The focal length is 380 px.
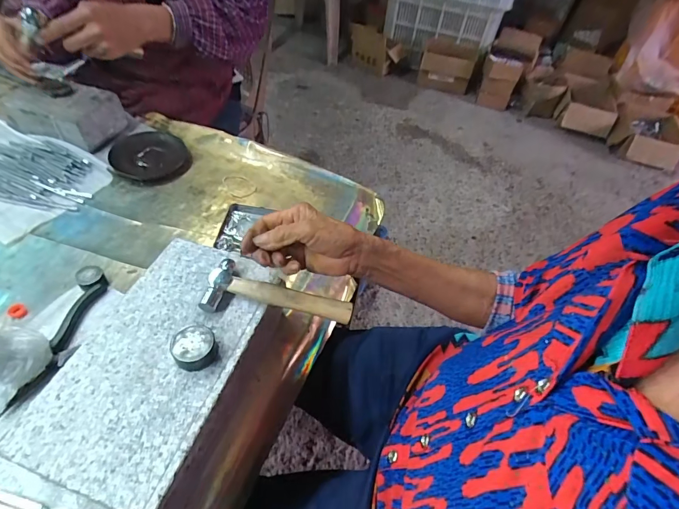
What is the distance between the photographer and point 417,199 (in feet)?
4.706

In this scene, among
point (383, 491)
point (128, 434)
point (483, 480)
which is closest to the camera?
point (483, 480)

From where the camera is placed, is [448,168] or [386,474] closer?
[386,474]

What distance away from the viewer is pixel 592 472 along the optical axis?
0.169 meters

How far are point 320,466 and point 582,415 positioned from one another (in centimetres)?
79.4

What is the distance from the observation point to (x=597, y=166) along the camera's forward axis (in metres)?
1.696

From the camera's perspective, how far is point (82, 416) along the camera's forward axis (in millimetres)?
315

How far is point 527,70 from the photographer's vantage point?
1858mm

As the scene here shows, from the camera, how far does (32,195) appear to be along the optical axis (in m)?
0.583

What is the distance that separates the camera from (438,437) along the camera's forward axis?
30.2 centimetres

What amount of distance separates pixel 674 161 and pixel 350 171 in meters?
1.476

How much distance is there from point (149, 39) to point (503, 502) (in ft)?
2.767

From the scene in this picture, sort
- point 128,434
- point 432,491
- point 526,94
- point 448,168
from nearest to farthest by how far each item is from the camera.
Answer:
point 432,491
point 128,434
point 448,168
point 526,94

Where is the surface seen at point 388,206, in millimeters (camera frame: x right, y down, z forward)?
(183, -177, 1398)

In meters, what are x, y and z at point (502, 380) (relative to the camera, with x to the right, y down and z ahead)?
(0.116, 0.089, 0.268)

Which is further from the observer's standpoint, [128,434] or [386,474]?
[386,474]

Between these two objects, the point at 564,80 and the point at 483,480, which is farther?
the point at 564,80

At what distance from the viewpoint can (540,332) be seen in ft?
0.848

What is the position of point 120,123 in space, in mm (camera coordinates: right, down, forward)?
(-411, -246, 711)

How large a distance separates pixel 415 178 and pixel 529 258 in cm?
51.9

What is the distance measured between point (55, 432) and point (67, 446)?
0.056ft

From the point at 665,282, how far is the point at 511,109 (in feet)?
6.600

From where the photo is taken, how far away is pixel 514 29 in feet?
6.041
